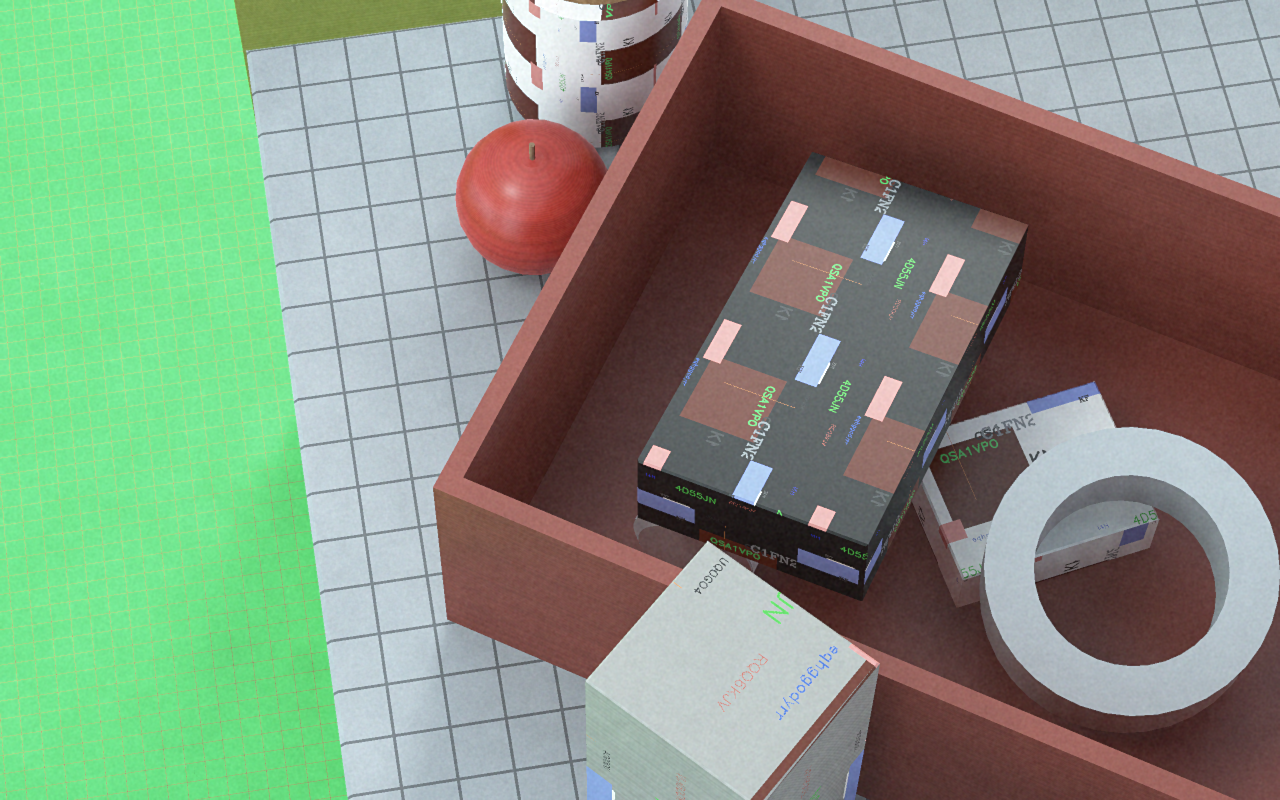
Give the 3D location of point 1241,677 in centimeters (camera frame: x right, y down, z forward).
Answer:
(24.7, 11.4, 129.5)

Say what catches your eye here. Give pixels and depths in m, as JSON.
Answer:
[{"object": "box", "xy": [832, 375], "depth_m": 1.243}]

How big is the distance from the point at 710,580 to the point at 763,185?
0.343 m

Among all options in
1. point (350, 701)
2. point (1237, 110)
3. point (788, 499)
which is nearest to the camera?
point (788, 499)

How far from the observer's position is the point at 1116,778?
1153mm

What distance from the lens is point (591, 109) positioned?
4.549ft

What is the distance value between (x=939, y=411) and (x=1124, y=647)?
14.0 centimetres

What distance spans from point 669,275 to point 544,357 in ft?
0.475

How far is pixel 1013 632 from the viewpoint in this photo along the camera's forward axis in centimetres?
123.2

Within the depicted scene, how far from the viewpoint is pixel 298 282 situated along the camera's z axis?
4.544 ft

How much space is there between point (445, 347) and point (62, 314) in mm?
1022

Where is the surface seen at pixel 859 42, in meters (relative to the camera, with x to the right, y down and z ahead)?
(0.091, -0.148, 1.303)

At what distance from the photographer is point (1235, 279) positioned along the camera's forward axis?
4.310 feet

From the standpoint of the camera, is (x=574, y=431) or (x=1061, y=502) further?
(x=574, y=431)

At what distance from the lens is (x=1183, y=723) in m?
1.285

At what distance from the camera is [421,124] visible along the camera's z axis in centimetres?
142.5

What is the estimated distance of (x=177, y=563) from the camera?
2.235m

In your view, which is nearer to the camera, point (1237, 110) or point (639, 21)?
point (639, 21)
